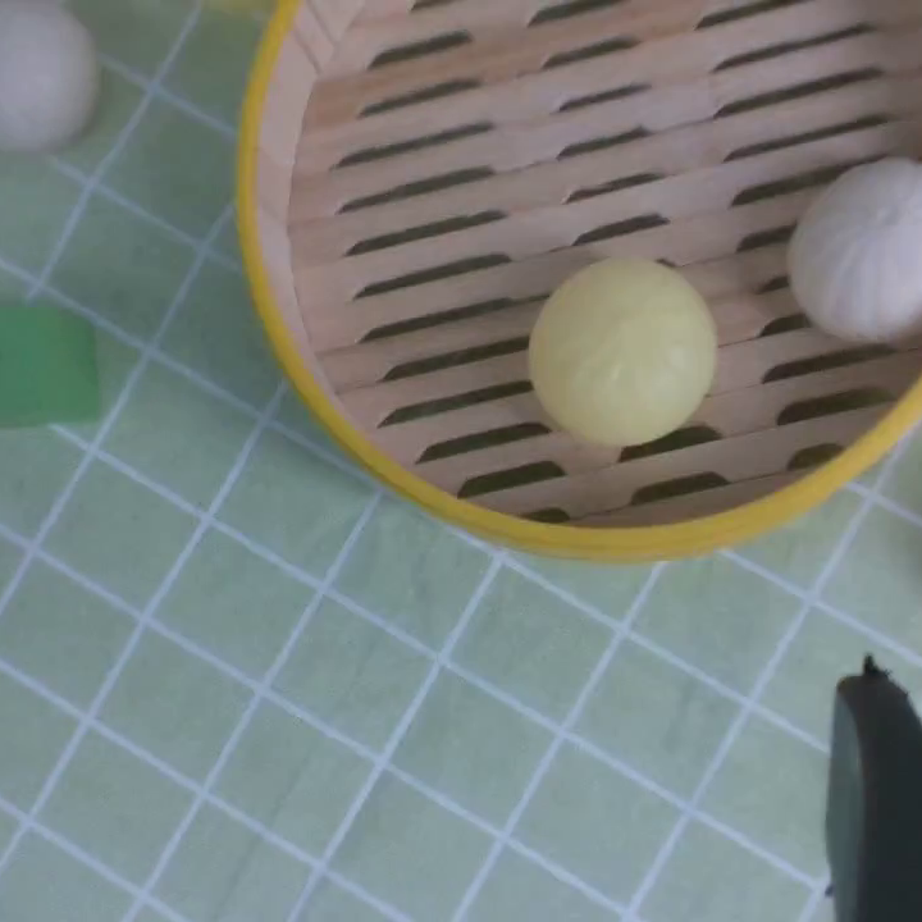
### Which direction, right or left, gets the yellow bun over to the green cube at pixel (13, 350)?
left

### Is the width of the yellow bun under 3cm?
No

